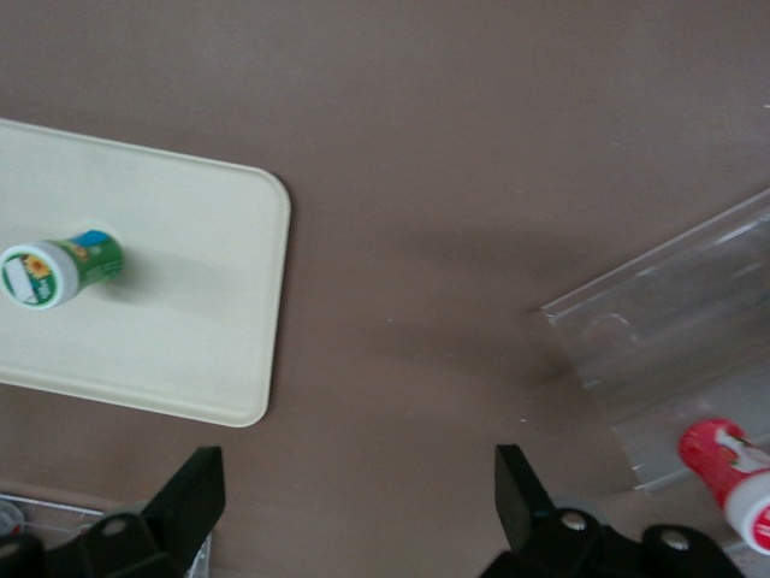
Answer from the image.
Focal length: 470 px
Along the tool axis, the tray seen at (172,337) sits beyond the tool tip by 30.5 centimetres.
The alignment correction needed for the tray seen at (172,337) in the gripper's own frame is 21.1 centimetres to the left and 3.4 centimetres down.
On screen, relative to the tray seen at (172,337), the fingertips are lower.
